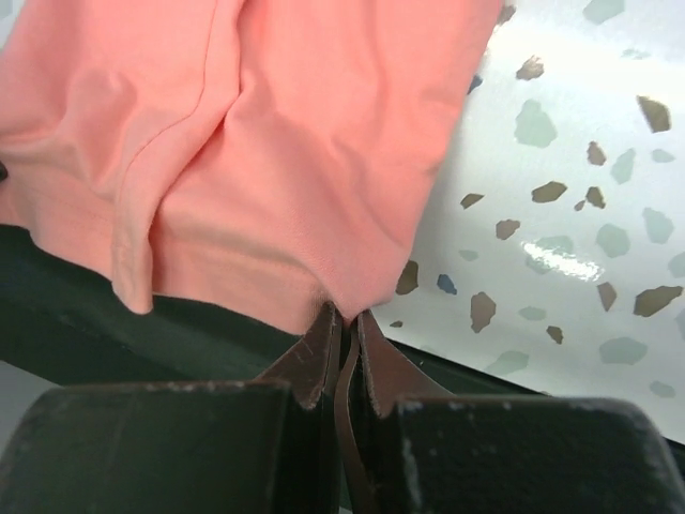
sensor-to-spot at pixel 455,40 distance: 16 cm.
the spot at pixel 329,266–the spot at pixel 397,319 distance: 8 cm.
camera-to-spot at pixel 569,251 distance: 19 cm.
